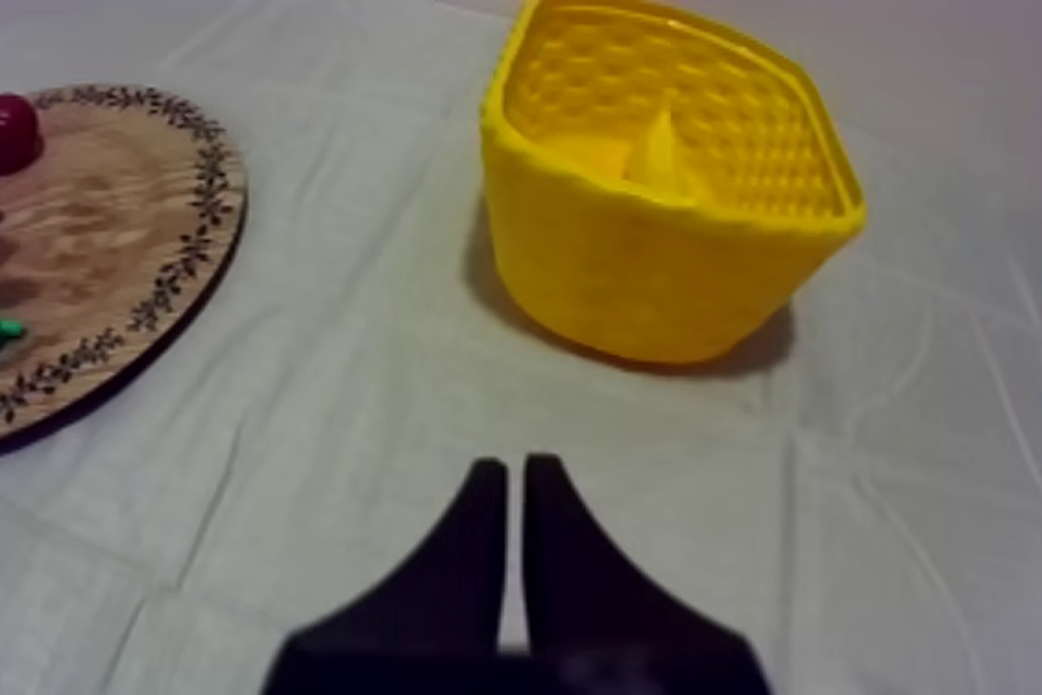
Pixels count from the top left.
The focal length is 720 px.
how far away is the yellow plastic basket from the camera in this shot ~45.9 cm
